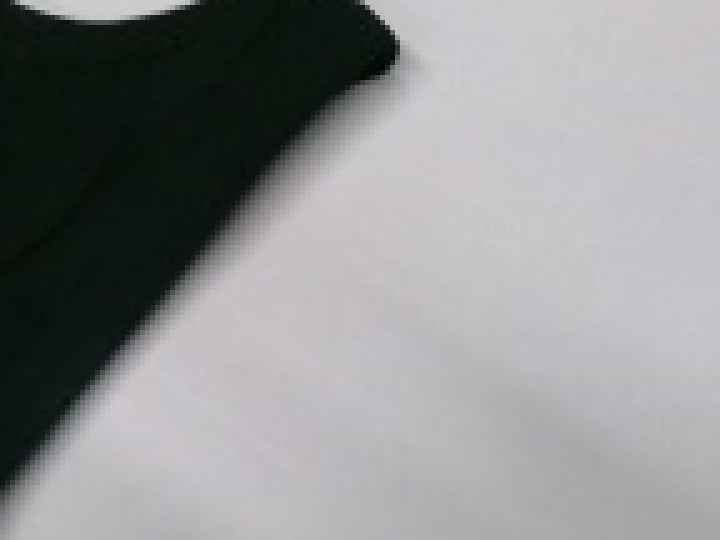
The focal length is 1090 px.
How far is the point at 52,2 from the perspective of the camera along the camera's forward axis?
1.000 ft

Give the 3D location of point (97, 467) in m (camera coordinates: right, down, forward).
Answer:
(-0.054, 0.041, 0.218)

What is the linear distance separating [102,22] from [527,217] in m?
0.125

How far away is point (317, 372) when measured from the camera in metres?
0.233

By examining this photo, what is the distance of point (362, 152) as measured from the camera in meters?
0.270

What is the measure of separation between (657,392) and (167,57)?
14.4 cm

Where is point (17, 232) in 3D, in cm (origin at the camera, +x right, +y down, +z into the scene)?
(-8.1, -0.9, 25.1)

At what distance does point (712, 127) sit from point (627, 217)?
34 millimetres

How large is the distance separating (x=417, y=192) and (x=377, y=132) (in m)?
0.021

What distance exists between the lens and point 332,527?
0.697 ft

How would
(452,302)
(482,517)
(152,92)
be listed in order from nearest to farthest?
(482,517), (452,302), (152,92)

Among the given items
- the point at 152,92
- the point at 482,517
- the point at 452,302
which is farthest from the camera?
the point at 152,92

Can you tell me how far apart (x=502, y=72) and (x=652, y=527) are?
120 millimetres

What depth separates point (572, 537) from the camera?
0.214 m

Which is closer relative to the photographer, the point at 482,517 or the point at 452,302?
the point at 482,517

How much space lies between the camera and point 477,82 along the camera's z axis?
0.284m

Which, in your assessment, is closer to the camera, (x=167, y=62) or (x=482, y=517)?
(x=482, y=517)

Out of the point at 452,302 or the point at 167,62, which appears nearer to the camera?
the point at 452,302

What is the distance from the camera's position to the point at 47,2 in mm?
305

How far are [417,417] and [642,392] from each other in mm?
44

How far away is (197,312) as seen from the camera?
242 mm

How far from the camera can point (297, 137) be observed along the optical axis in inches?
10.69

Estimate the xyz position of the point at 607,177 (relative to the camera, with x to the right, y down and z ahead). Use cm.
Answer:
(5.3, -2.0, 26.5)
